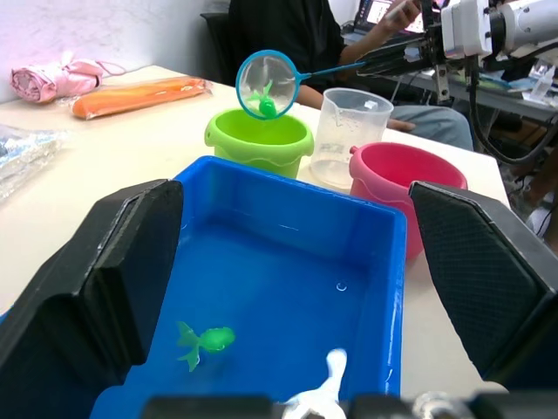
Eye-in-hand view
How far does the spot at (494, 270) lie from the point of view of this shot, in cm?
The camera is 6.3 cm from the spot at (494, 270).
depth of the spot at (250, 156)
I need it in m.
Maybe 0.343 m.
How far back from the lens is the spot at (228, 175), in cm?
About 32.4 cm.
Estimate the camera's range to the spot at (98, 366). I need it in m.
Looks like 0.063 m.
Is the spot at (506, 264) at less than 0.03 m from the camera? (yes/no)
no
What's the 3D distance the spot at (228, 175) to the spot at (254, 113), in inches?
I'd say 4.0 in.
